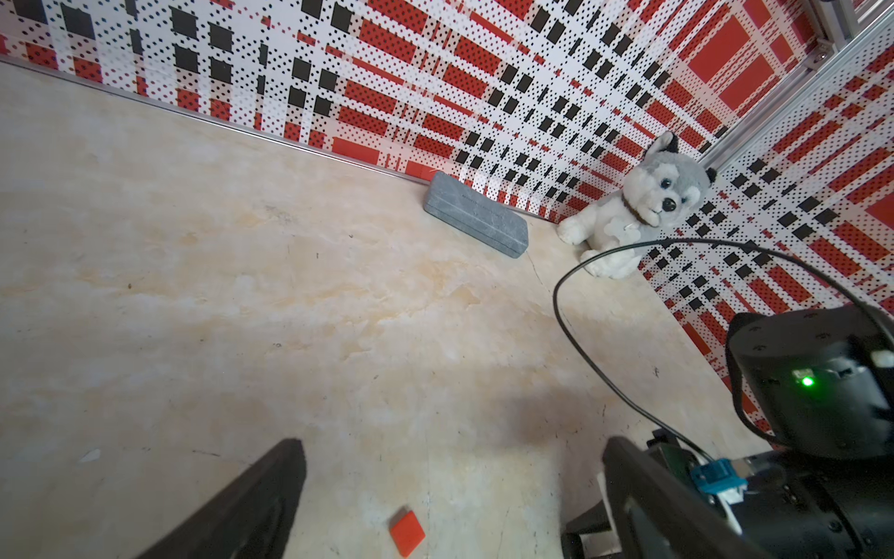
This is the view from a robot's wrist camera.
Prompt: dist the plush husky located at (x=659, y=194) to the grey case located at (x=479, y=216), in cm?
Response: Just about 28.1 cm.

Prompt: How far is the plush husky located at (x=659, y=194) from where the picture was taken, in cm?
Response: It's 47.7 cm away.

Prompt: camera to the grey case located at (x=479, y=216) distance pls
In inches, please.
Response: The camera is 17.3 in from the grey case located at (x=479, y=216).

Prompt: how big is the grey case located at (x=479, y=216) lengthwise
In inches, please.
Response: Roughly 6.3 in.

